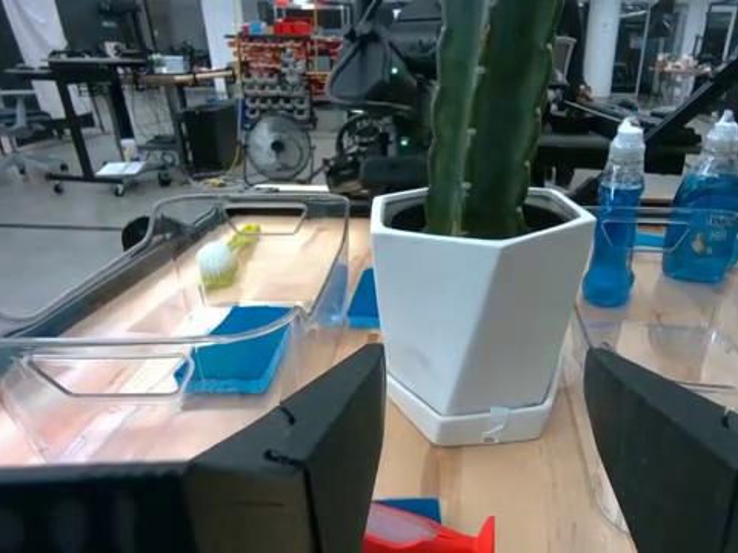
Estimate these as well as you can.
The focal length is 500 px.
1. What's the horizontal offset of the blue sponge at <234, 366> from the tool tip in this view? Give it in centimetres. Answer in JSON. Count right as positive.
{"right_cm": -16.0}
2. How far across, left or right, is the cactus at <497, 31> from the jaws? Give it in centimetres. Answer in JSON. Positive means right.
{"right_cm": 1.5}
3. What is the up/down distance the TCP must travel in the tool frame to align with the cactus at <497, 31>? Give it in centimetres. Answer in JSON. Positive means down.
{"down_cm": -8.7}
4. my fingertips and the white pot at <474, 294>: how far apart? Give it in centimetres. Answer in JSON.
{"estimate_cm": 16.4}
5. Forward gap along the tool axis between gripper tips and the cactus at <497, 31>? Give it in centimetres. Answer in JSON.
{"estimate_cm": 17.2}
